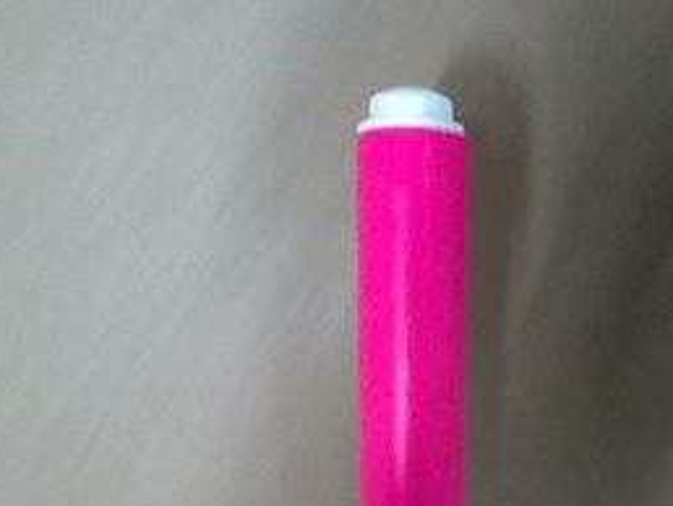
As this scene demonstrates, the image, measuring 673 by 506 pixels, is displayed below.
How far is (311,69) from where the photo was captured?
178 mm

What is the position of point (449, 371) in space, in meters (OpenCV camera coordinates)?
(0.015, 0.015, 0.130)

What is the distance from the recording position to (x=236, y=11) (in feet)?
0.583

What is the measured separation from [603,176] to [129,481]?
0.339ft

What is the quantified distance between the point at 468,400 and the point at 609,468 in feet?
0.098

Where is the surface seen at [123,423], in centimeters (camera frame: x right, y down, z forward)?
(-3.9, 3.2, 19.0)

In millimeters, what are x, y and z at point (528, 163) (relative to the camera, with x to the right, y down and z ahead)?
(33, -15, 176)

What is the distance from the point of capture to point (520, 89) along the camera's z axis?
17.5 centimetres

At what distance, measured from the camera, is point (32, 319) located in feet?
0.618

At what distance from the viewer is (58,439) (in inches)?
7.53

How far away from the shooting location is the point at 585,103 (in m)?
0.174

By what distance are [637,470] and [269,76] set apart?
97mm

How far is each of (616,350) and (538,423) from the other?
2.0cm

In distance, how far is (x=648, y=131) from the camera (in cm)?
17.4

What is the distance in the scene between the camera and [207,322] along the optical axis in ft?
0.608

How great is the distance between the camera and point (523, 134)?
0.576 ft

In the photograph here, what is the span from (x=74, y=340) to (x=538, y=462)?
8.7 centimetres

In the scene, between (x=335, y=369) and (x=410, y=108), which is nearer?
(x=410, y=108)

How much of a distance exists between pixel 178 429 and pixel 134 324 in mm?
21
